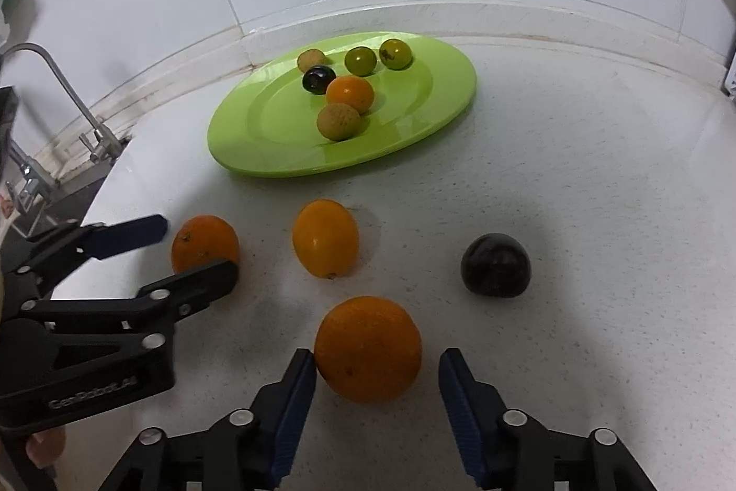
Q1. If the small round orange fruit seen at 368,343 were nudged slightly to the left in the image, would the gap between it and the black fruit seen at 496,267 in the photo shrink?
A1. no

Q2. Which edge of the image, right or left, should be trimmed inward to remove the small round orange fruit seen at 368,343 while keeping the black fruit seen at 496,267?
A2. left

